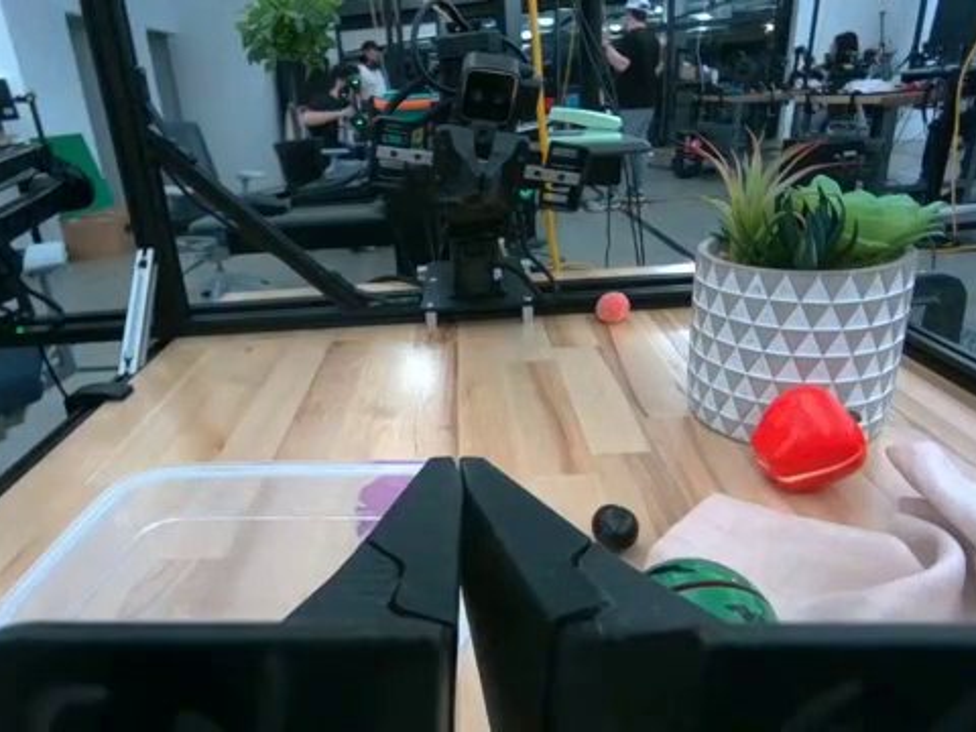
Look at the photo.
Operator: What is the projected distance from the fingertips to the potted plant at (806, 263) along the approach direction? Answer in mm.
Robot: 311 millimetres or so.
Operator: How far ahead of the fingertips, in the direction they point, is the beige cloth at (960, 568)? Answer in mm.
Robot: The beige cloth at (960, 568): 139 millimetres.
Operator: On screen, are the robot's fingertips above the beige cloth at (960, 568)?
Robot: Yes.
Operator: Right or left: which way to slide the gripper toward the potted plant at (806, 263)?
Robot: I'd say right.
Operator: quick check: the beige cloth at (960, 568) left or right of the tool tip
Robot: Right, judging by the image.
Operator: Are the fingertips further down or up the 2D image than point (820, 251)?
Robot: In the 2D image, the fingertips appear further down.
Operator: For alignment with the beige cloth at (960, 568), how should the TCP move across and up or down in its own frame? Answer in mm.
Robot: Go 230 millimetres to the right and 122 millimetres down.
